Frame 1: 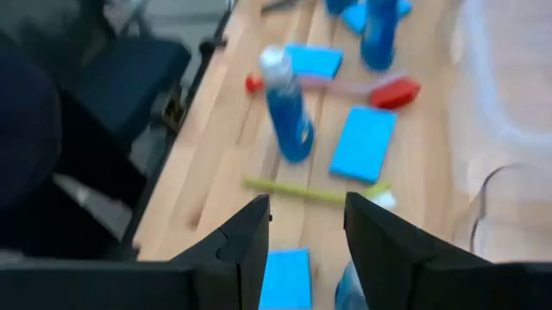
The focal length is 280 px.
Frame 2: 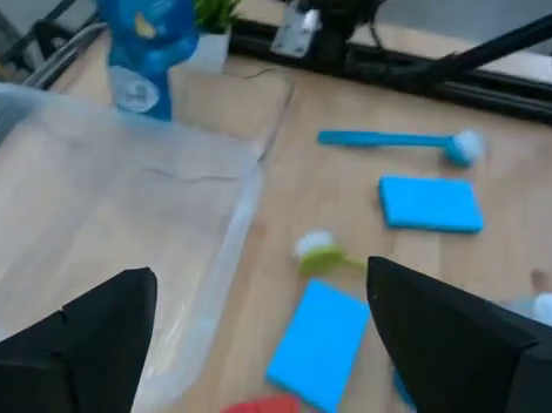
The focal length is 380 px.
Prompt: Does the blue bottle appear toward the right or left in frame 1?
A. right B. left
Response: A

